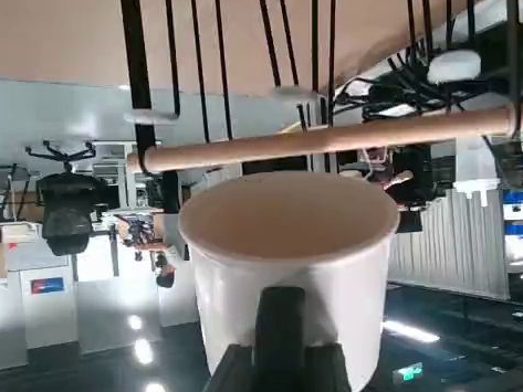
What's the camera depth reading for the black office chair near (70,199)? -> 471.1 centimeters
